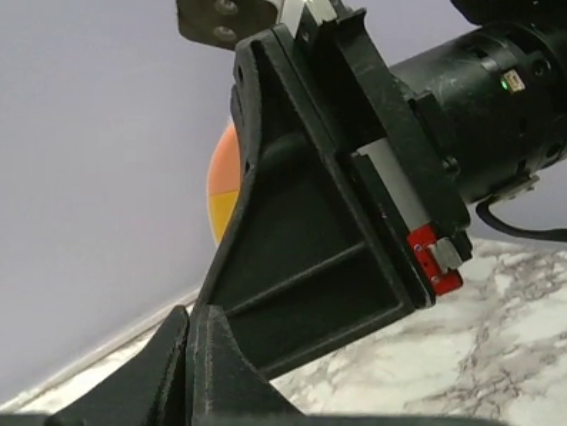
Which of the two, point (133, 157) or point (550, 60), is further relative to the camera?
point (133, 157)

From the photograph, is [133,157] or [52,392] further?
[133,157]

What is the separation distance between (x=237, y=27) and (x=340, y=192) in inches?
3.58

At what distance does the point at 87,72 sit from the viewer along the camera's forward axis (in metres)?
0.632

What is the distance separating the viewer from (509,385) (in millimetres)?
477

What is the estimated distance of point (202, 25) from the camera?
8.76 inches

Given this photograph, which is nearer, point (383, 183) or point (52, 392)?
point (383, 183)

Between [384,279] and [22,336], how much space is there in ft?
1.847

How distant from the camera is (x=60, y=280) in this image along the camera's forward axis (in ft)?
2.079

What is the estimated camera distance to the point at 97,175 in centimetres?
65.5

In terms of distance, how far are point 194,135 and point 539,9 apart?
0.585 m

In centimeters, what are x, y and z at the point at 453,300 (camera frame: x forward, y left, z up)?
(61.1, -17.9, -9.4)

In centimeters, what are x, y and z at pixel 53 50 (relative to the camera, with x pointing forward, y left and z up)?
(60.2, 25.3, 17.9)

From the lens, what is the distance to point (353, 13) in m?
0.167

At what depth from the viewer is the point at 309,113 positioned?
0.578ft

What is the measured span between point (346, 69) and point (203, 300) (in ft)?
0.270

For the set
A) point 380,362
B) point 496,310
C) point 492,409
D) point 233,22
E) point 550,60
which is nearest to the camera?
point 550,60

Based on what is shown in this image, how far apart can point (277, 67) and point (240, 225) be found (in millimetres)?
50

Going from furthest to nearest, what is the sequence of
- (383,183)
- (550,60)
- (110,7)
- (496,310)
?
1. (110,7)
2. (496,310)
3. (550,60)
4. (383,183)

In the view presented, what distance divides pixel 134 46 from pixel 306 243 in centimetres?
57.0

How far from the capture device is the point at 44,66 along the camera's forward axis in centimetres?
59.7

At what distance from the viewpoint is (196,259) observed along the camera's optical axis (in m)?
0.774

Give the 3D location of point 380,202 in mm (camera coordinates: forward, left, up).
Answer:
(165, -27, 3)
